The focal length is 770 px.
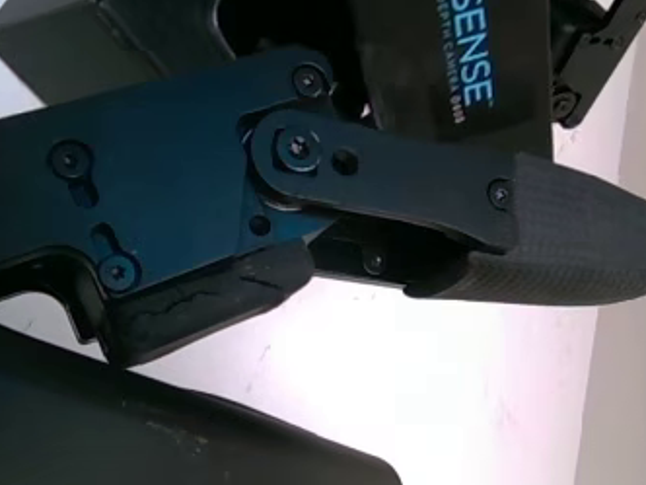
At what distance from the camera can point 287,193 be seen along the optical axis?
0.09m

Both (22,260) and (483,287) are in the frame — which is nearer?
(22,260)

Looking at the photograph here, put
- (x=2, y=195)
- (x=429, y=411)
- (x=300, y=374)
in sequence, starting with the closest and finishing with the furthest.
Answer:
(x=2, y=195)
(x=300, y=374)
(x=429, y=411)

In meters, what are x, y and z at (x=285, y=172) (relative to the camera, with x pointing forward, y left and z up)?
(0.086, 0.004, 0.008)

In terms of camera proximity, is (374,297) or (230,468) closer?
(230,468)

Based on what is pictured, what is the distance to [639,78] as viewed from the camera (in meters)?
0.78

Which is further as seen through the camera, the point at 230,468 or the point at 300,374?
the point at 300,374

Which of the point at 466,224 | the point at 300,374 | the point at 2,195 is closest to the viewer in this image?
the point at 2,195

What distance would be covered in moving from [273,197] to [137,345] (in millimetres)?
22

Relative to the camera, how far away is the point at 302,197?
8.6cm

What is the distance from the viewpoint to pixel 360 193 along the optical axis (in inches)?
3.53

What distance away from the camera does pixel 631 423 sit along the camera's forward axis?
2.164 ft

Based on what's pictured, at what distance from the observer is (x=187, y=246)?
82 mm

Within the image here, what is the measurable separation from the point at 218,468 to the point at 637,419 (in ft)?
2.19

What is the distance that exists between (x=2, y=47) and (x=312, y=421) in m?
0.17

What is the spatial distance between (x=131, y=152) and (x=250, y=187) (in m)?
0.01

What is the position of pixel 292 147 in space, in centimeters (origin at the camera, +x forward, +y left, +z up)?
(8.8, 0.3, 1.1)

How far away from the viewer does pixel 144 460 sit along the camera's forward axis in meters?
0.07

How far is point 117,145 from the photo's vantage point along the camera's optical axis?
0.08 metres

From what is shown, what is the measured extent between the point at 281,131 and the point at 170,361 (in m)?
0.15

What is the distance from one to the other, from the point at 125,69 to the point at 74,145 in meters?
0.09

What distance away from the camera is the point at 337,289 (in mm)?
305

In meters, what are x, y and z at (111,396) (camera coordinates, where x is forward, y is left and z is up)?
(0.068, 0.019, -0.014)
